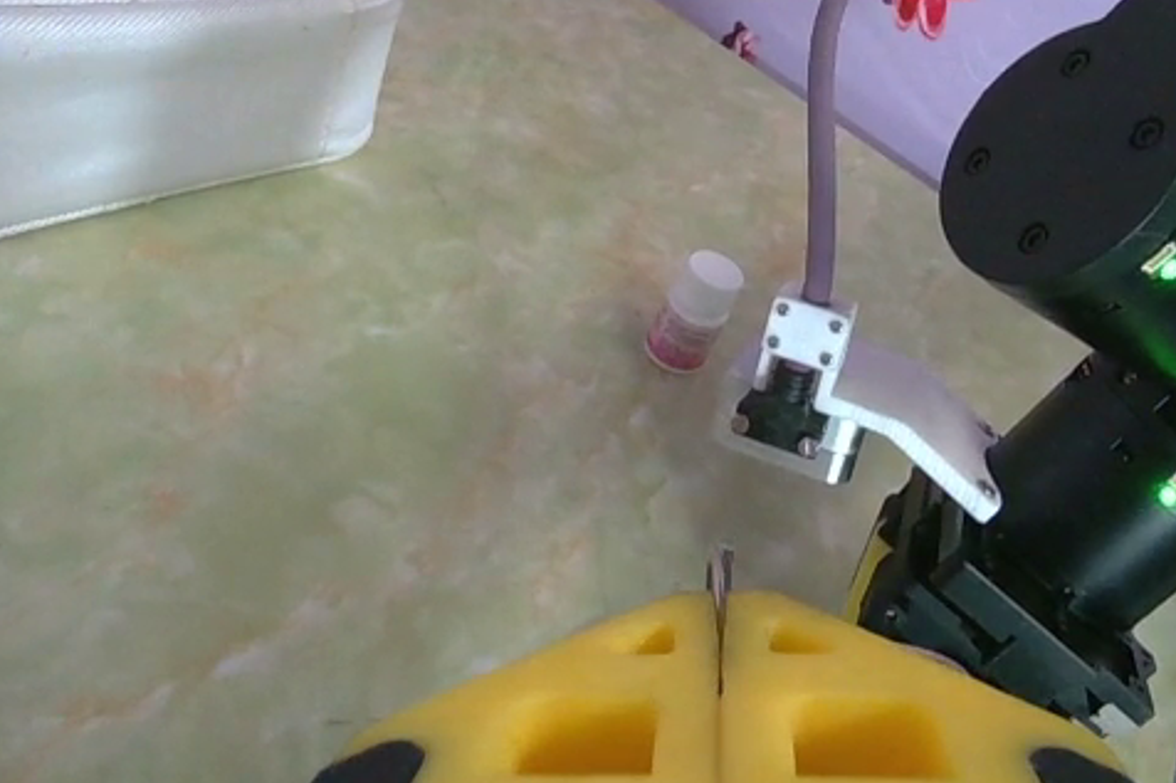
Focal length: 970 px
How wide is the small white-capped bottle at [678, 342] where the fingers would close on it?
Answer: 27 mm.
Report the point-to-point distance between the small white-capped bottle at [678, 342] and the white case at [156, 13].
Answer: 233 mm.
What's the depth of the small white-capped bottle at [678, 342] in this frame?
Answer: 424 mm.
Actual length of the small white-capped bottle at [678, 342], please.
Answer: 57 mm.
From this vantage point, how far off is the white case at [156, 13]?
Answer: 333 mm.
